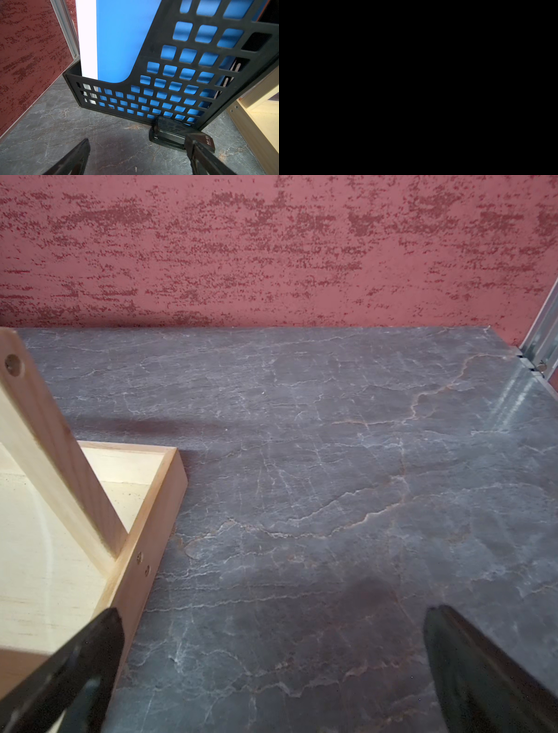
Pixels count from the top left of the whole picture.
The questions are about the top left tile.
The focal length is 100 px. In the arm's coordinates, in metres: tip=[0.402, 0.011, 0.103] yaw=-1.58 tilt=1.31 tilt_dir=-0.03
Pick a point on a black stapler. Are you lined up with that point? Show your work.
Black stapler: at (168, 133)
Going straight down, the gripper lands at: (134, 166)
Error right in the image ≈ 0.052 m
Error up in the image ≈ 0.031 m
Image right, in the arm's axes = (cos(yaw), sin(yaw)) = (cos(-1.58), sin(-1.58)) = (-0.009, -1.000)
Image up, in the arm's axes = (-sin(yaw), cos(yaw)) = (1.000, -0.009)
Move = error right × image right + error up × image up = 0.052 × (-0.009, -1.000) + 0.031 × (1.000, -0.009) = (0.031, -0.052) m
Goal = tip + move = (0.402, 0.011) + (0.031, -0.052) = (0.433, -0.041) m
Distance to move = √(0.031² + (-0.052)²) = 0.061 m
Lined up (within 0.02 m)? 0.061 ≥ 0.02, so no
